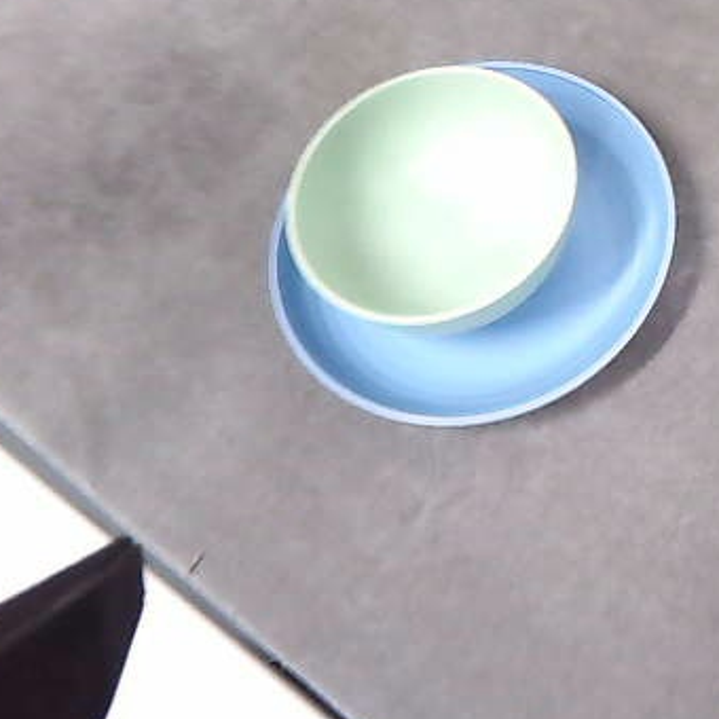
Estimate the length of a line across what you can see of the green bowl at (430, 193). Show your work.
Actual size ≈ 13.0 cm
Edge pixels: (300, 162), (564, 228)
Size in the image = √((564 − 300)² + (228 − 162)²) = 272 px
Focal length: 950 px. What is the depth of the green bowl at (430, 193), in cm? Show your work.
Distance = focal length × actual size ÷ size in the image = 950 × 13.0 ÷ 272 = 45.4 cm
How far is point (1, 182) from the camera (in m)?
0.563
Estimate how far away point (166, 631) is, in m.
0.432
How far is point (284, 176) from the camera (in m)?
0.525
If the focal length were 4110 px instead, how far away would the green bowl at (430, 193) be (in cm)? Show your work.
Distance = focal length × actual size ÷ size in the image = 4110 × 13.0 ÷ 272 = 196.4 cm
